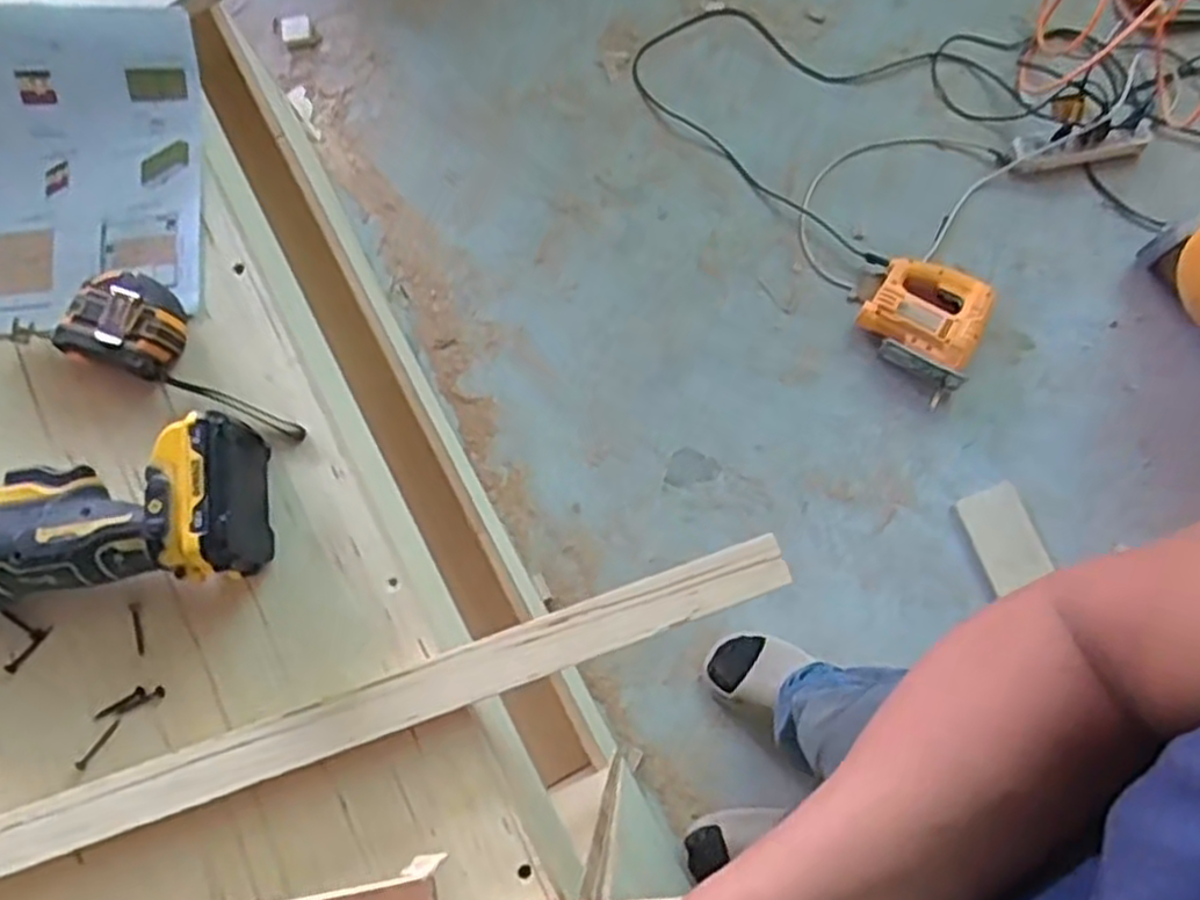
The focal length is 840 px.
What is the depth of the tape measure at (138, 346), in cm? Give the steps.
Endpoints: (11, 327), (307, 431)
Real size ≈ 19.3 cm
Size in pixels = √((307 - 11)² + (431 - 327)²) = 314 px
Distance = focal length × real size / size in pixels = 840 × 19.3 / 314 = 51.6 cm
